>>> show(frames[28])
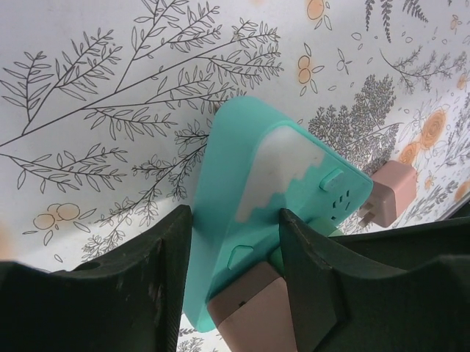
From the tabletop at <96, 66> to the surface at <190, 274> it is 11 cm.
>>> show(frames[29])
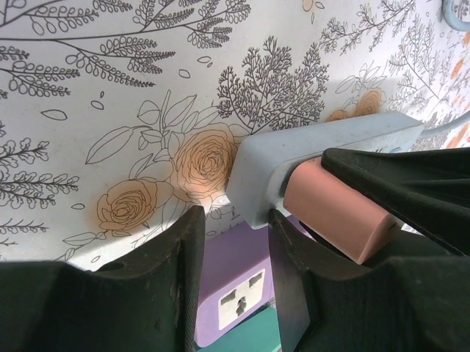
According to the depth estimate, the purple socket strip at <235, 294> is 16 cm from the camera.
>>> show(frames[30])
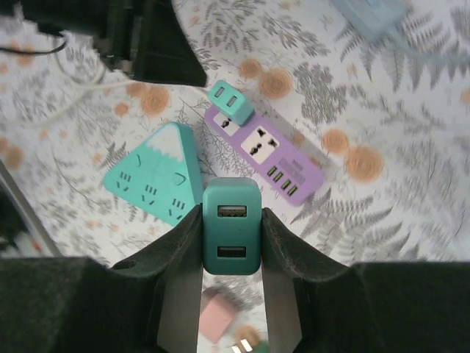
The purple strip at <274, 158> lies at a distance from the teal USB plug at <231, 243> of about 21 cm.
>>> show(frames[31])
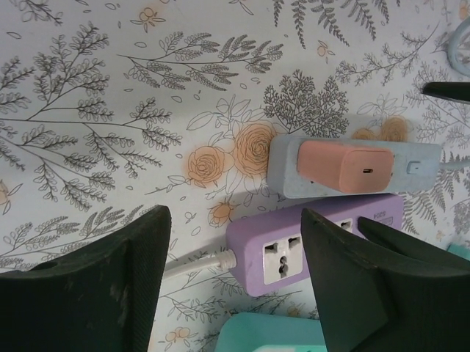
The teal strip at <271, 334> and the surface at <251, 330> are 2 cm apart.
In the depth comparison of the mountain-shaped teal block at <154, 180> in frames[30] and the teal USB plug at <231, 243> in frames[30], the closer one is the teal USB plug.
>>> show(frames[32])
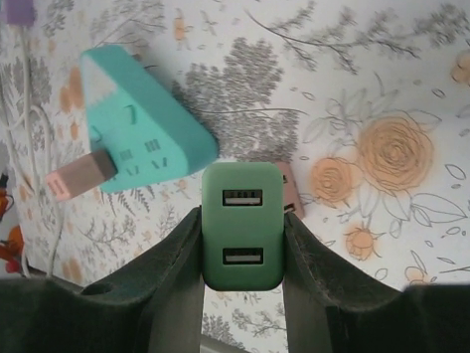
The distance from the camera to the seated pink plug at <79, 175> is 32 cm.
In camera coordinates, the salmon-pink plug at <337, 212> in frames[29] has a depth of 11 cm.
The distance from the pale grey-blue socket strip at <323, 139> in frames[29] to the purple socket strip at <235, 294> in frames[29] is 10 cm.
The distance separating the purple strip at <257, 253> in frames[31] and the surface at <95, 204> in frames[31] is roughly 11 cm.
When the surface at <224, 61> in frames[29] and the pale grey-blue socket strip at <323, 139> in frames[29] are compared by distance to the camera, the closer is the surface at <224, 61> in frames[29].
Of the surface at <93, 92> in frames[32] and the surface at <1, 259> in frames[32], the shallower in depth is the surface at <93, 92> in frames[32].
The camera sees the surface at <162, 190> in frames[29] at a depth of 13 cm.
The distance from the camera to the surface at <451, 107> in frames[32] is 17 cm.
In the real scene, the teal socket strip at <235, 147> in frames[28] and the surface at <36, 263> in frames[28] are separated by 11 cm, point to point.
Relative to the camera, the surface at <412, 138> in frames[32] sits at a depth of 19 cm.
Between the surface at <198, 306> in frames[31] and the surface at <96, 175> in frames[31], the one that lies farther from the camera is the surface at <198, 306> in frames[31].
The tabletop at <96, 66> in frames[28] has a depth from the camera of 12 cm.
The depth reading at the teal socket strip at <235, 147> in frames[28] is 12 cm.
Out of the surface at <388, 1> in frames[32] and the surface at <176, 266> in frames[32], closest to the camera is the surface at <176, 266> in frames[32].
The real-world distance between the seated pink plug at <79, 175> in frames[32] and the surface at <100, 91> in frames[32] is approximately 7 cm.
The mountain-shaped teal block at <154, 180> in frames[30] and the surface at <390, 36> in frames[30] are 33 cm apart.
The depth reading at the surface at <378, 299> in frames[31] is 7 cm.
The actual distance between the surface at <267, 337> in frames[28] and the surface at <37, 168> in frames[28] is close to 13 cm.
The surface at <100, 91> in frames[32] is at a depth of 31 cm.
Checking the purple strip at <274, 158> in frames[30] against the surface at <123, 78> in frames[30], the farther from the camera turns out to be the surface at <123, 78> in frames[30].
